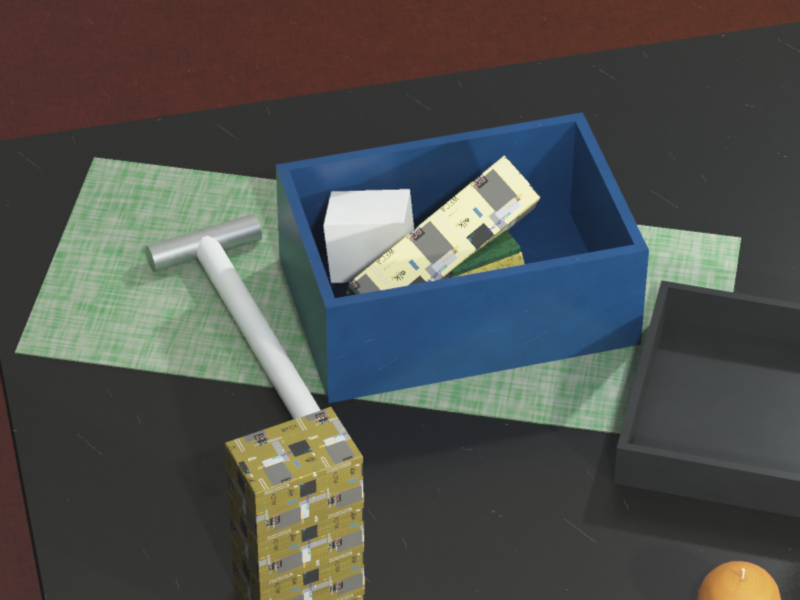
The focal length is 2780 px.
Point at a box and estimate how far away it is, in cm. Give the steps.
Pixel: (453, 231)
Edges: (389, 288), (523, 178)
Size in pixels = sqrt((523 - 389)**2 + (288 - 178)**2) = 173 px
Actual size ~ 16.5 cm
Distance from the camera = focal length * actual size / size in pixels = 2780 * 16.5 / 173 = 265.1 cm
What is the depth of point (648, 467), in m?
2.44
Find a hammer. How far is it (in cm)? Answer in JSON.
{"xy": [237, 299], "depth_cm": 260.1}
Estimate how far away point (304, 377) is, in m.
2.56
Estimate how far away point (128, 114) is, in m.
4.00
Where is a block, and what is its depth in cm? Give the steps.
Pixel: (364, 229)
Edges: (325, 238), (413, 229)
Size in pixels = sqrt((413 - 325)**2 + (238 - 229)**2) = 88 px
Actual size ~ 8.4 cm
Distance from the camera = focal length * actual size / size in pixels = 2780 * 8.4 / 88 = 265.4 cm
